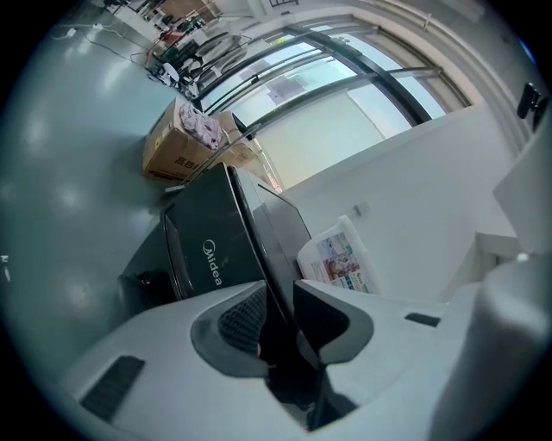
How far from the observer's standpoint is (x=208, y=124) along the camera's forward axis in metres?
0.820

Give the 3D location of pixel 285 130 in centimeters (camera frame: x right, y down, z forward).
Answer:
(8.3, -95.7, 127.0)

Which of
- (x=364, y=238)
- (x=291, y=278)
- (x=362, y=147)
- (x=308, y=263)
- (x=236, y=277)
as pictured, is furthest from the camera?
(x=362, y=147)

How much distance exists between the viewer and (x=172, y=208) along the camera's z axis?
141 mm

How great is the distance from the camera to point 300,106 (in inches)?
47.75

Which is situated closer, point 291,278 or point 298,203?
point 291,278

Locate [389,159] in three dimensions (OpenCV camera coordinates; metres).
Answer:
(0.814, -0.423, 0.728)

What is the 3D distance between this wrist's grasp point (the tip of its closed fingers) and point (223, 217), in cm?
8.2

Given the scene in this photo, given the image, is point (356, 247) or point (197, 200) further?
point (356, 247)

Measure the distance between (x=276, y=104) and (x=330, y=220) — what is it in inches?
58.86

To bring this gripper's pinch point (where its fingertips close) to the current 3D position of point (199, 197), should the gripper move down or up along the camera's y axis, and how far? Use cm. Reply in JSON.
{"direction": "up", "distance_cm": 7.6}

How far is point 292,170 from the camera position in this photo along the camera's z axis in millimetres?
1234

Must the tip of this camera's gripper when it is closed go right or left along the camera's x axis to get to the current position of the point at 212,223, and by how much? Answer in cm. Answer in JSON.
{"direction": "left", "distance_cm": 7.4}

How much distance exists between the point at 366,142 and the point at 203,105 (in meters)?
2.455

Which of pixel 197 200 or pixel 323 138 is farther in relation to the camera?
pixel 323 138

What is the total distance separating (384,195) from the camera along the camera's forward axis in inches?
29.61

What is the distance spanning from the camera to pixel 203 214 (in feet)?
0.423

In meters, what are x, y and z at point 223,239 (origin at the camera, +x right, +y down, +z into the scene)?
(-0.053, 0.022, 0.121)

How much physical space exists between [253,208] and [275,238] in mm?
43

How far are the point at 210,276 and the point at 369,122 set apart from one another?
1735mm

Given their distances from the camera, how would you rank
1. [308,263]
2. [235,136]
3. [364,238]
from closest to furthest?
1. [308,263]
2. [364,238]
3. [235,136]

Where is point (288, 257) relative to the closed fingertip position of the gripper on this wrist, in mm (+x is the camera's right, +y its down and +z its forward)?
(7, -1, 58)

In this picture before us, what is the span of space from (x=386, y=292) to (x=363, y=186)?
32.00 inches

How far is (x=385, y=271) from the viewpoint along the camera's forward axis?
738 mm

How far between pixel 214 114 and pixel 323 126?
1537mm

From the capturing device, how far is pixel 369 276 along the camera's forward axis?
138 millimetres

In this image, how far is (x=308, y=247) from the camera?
0.185m
